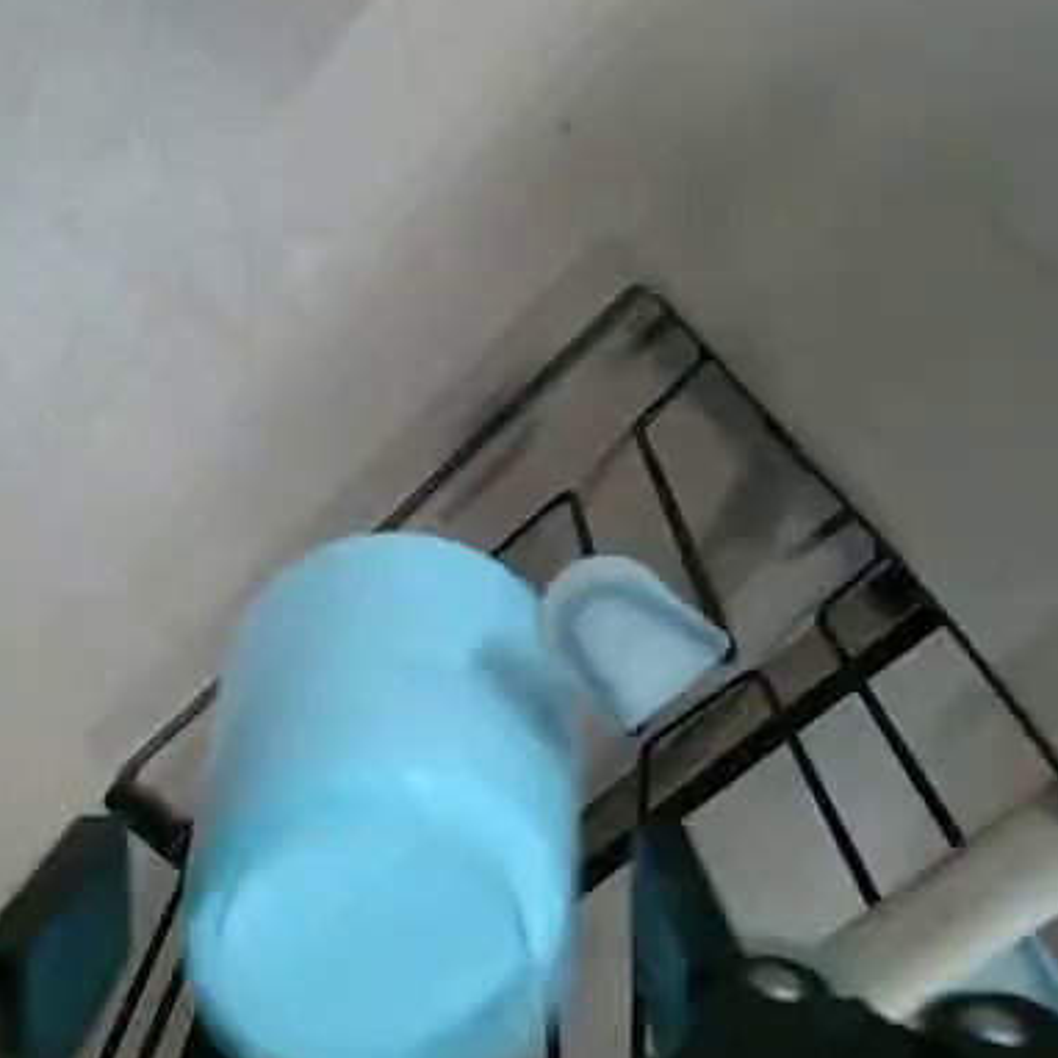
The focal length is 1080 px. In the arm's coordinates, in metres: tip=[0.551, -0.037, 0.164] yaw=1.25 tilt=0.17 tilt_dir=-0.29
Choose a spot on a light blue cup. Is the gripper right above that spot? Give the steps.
Light blue cup: pixel (383, 796)
Going straight down, the gripper lands at: (385, 856)
Gap right in the picture ≈ 0.001 m
Gap up in the picture ≈ 0.014 m
Picture right, in the arm's axes = (cos(yaw), sin(yaw)) = (cos(1.25), sin(1.25)) = (0.315, 0.949)
Picture up, in the arm's axes = (-sin(yaw), cos(yaw)) = (-0.949, 0.315)
Move = gap right × picture right + gap up × picture up = 0.001 × (0.315, 0.949) + 0.014 × (-0.949, 0.315) = (-0.013, 0.005) m
New position = tip + move = (0.551, -0.037) + (-0.013, 0.005) = (0.538, -0.032) m
Distance to move = √((-0.013)² + 0.005²) = 0.014 m
Lined up (within 0.02 m)? 0.014 < 0.02, so yes
